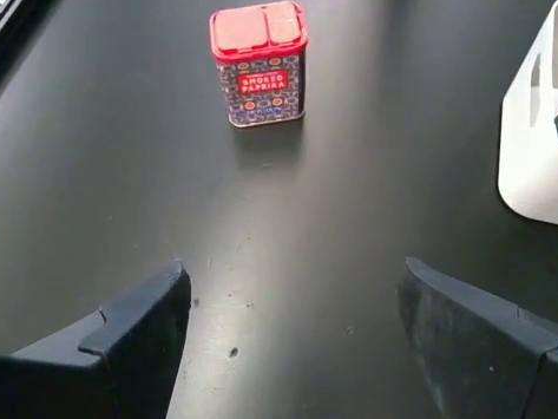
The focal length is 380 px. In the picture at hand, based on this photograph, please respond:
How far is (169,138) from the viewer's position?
332mm

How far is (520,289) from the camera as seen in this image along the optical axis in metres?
0.269

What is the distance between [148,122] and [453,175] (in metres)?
0.263

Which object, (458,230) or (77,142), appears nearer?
(458,230)

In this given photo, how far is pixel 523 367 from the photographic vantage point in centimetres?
6.4

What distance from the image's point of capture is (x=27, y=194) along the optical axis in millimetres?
316

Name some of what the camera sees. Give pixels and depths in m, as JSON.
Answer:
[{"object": "red-lidded jar", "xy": [260, 61], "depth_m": 0.267}]

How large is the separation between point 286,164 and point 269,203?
0.037 meters

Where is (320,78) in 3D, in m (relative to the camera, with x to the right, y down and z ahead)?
(0.037, -0.119, 0.352)

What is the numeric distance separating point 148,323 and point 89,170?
11.55 inches

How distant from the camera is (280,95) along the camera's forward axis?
30.1cm

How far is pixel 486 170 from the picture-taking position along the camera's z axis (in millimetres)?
307

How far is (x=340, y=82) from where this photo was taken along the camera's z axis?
0.350 metres

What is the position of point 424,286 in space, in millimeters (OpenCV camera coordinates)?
(34, 18, 91)

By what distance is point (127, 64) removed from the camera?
37.1cm

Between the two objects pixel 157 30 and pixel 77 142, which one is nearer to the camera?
pixel 77 142

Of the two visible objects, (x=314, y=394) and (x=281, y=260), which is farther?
(x=281, y=260)

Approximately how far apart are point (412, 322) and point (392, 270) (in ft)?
0.611
